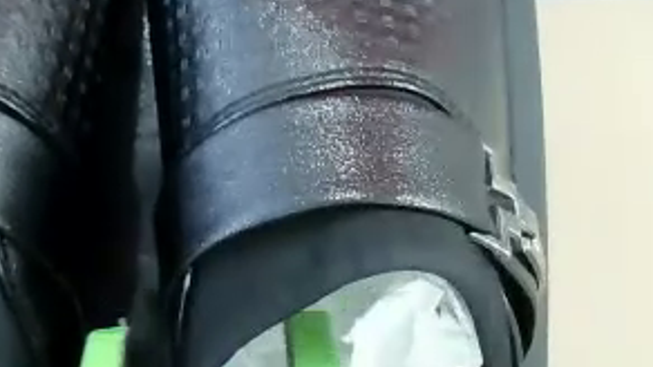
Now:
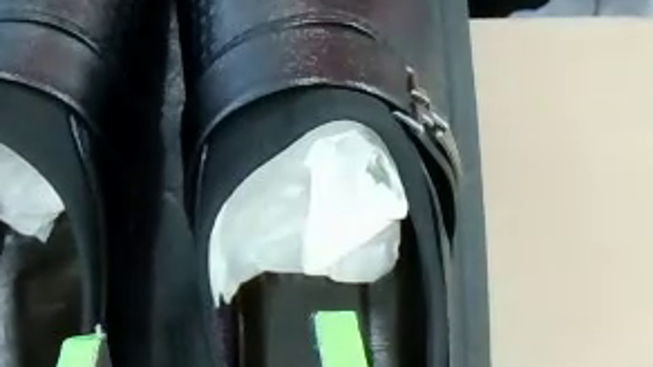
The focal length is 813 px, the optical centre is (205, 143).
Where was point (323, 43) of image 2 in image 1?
[364, 124]
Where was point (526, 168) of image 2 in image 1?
[578, 183]
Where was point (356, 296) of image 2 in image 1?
out of view
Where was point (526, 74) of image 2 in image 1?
[580, 67]
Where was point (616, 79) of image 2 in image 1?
out of view
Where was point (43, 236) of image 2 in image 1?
out of view
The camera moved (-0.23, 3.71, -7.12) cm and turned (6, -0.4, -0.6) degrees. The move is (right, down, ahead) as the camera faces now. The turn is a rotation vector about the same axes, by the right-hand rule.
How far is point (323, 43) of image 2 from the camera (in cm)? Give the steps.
Same point in image 1: (364, 124)
Lens distortion: small
Corrected for the turn = (364, 124) rotated by (-6, 0.4, 0.6) degrees = (370, 211)
Parallax in y = 211 - 43 = 168 px
Pixels from centre = 211 - 143 = 68 px
Depth = (focal length · move down - pixels from centre · move ahead) / parallax = (813 · 3.71 - 68 · (-7.12)) / 168 = (3016.23 - (-484.16)) / 168 = 3500.39 / 168 = 20.8 cm
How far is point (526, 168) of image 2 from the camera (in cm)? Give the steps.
Same point in image 1: (578, 183)
Lens distortion: too large to triangulate
Depth ≈ 37.0 cm
